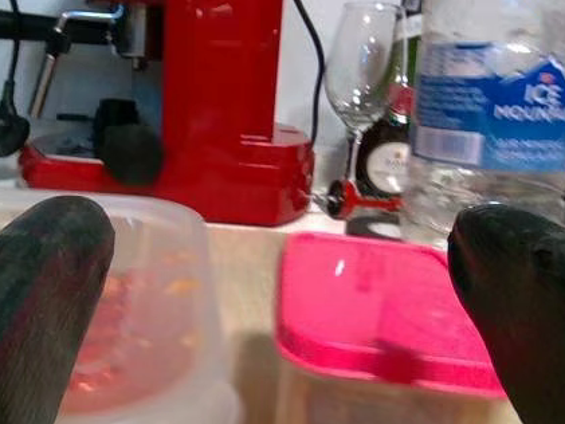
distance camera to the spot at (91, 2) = 45.9cm
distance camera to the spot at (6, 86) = 49.2cm
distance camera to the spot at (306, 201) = 51.8cm
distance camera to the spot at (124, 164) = 42.6cm
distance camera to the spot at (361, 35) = 52.5cm
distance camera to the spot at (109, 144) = 42.0cm
